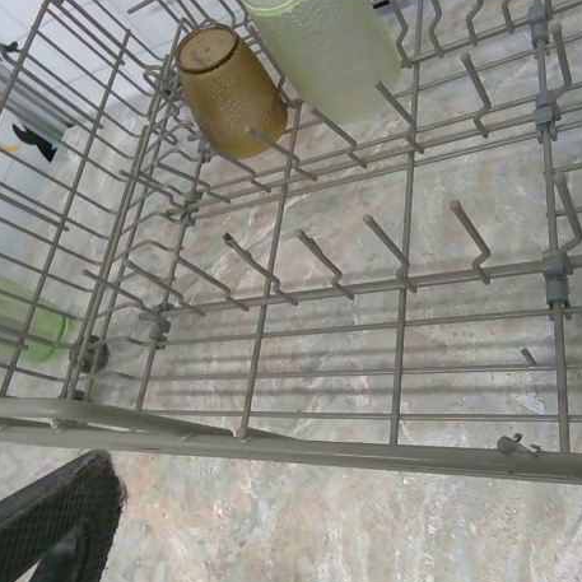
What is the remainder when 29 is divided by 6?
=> The remainder is 5.
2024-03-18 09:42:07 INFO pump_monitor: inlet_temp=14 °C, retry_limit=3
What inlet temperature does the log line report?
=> 14 °C
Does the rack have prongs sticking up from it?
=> Yes, the rack has several rows of prongs.
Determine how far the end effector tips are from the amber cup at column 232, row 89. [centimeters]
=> 33.4 cm
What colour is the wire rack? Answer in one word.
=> Grey
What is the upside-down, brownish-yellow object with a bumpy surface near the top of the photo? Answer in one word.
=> Cup
